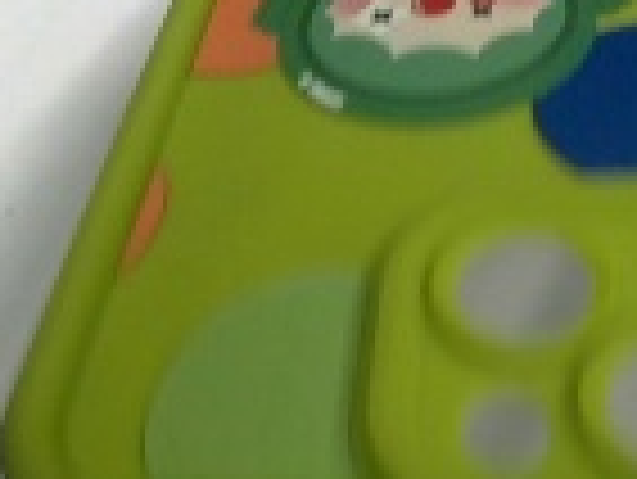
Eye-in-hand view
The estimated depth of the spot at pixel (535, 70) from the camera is 11.9 cm.
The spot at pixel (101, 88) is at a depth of 23.0 cm.
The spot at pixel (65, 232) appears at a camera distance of 21.2 cm.
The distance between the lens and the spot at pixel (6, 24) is 23.6 cm.
